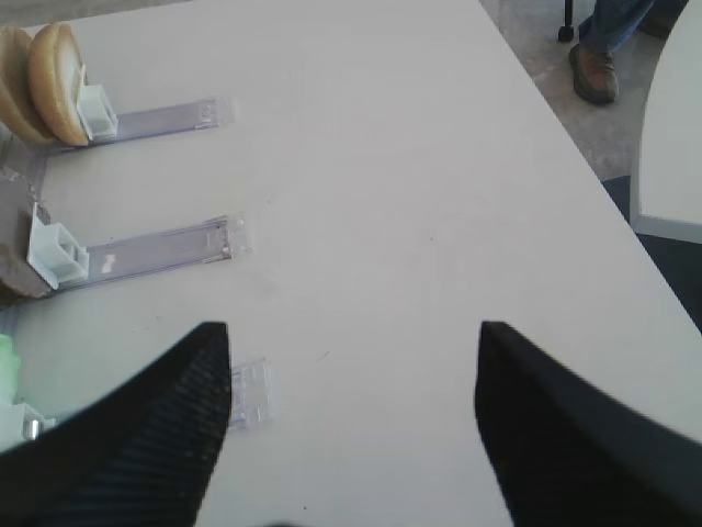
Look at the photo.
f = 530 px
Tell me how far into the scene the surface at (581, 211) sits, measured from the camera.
40.6 cm.
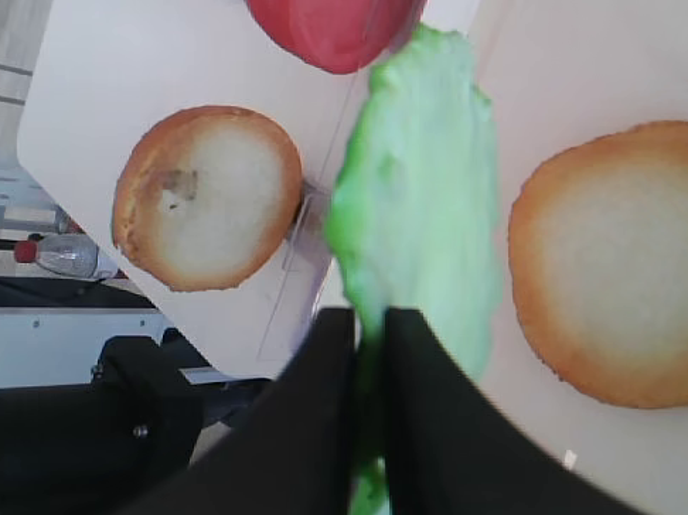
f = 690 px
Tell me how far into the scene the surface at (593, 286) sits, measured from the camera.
24.0 cm.
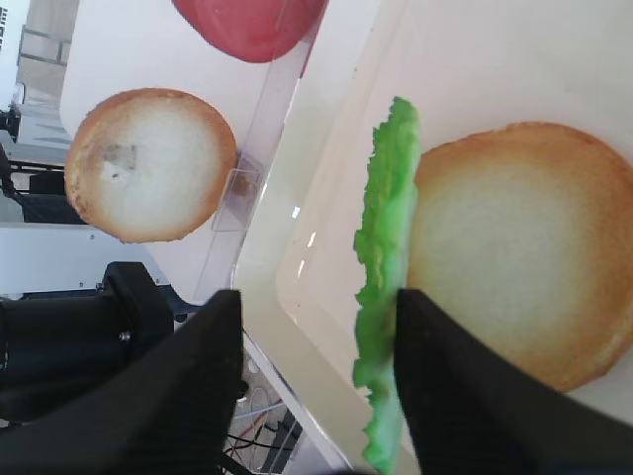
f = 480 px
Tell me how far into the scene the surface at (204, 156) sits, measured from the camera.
29.1 cm.
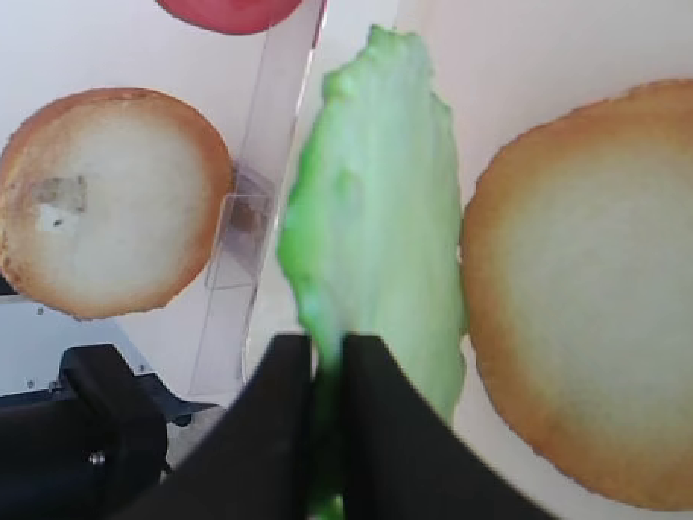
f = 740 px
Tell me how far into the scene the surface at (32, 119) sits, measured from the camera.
26.0 cm.
